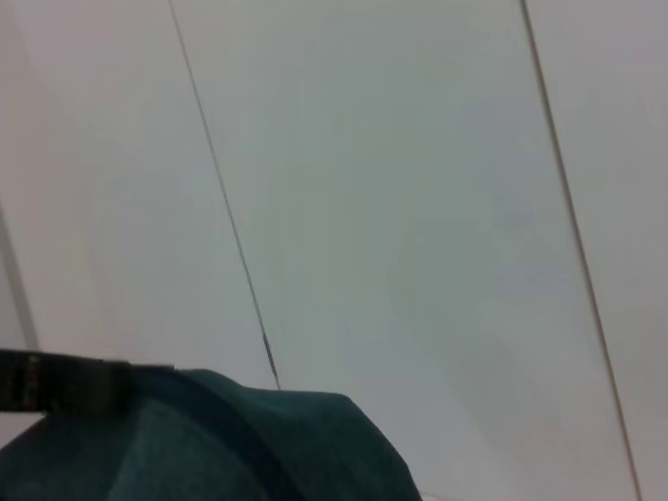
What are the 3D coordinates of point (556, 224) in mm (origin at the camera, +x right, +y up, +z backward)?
(140, 17, -445)

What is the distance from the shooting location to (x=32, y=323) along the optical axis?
1164 mm

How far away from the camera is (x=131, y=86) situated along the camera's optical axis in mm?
769

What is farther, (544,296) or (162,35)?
(162,35)

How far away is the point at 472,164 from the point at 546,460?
21.2 cm

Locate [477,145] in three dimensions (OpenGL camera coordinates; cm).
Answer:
(9.7, 7.0, -47.3)

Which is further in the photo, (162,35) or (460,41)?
(162,35)

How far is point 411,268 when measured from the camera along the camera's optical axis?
1.771 ft

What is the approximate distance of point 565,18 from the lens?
0.411 metres

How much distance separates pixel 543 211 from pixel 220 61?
0.342 m

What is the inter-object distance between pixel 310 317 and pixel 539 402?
0.228m

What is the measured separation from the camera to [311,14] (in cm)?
55.3

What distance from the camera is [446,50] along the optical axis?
1.557 ft

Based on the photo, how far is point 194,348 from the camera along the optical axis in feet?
2.615

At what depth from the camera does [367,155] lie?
545 millimetres

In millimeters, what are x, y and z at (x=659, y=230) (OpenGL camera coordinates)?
(183, 12, -398)

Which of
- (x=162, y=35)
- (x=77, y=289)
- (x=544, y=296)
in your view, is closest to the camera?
(x=544, y=296)

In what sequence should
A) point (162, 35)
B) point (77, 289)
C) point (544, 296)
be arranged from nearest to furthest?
1. point (544, 296)
2. point (162, 35)
3. point (77, 289)

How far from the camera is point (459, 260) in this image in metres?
0.506

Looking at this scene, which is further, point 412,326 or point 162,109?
point 162,109

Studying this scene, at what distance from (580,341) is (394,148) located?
0.190 meters

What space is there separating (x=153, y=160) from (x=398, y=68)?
0.361 metres

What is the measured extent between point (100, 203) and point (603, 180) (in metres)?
0.649
